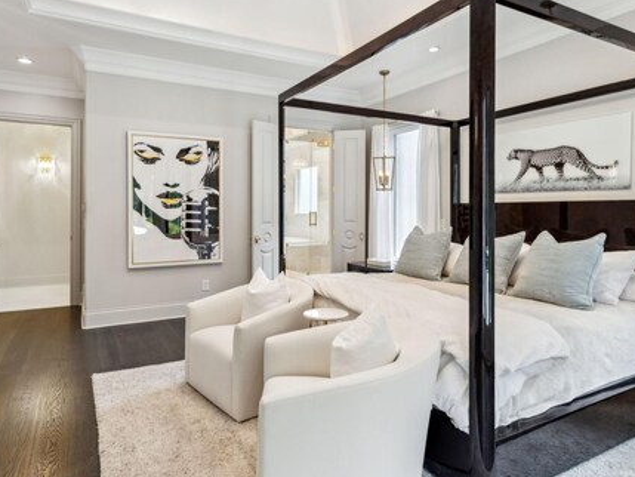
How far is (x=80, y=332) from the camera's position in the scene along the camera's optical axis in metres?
4.19

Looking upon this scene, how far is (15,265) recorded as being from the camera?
6.65 m

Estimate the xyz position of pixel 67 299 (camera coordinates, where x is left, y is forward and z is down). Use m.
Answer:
(3.35, 5.66, 0.81)

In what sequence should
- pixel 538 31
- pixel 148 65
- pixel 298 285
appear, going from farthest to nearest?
pixel 148 65 → pixel 538 31 → pixel 298 285

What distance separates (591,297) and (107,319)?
4.17 m

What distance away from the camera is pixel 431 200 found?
432 cm

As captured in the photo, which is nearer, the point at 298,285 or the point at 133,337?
the point at 298,285

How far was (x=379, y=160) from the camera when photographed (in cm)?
468

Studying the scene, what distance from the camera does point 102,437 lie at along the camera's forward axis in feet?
7.51

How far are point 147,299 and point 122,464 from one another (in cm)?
270

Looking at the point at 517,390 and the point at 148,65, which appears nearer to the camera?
the point at 517,390

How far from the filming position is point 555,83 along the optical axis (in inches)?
141

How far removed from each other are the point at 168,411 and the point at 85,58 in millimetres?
3425

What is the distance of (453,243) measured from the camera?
156 inches

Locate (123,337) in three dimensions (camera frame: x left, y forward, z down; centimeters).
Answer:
(183, 403, 92)

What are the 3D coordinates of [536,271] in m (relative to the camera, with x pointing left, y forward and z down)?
(-1.38, 2.81, 0.20)

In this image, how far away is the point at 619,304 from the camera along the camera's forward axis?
8.75ft

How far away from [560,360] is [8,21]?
4.62 m

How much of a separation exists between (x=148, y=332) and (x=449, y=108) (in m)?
3.77

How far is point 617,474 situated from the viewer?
6.99 feet

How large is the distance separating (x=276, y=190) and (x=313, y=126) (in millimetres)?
946

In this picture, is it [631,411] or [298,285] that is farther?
[298,285]

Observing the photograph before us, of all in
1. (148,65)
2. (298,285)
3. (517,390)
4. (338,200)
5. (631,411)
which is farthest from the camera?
(338,200)
